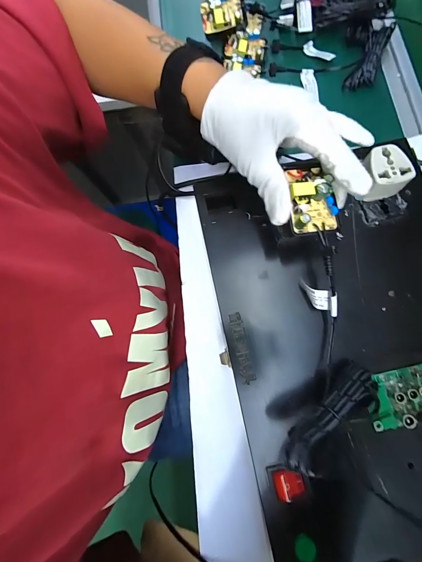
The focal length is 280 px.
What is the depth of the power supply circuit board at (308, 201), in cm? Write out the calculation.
Endpoints: (311, 168), (311, 234)
Actual size ≈ 5.0 cm
Apparent size = 234 - 168 = 66 px
Distance from the camera = focal length * actual size / apparent size = 280 * 5.0 / 66 = 21.2 cm
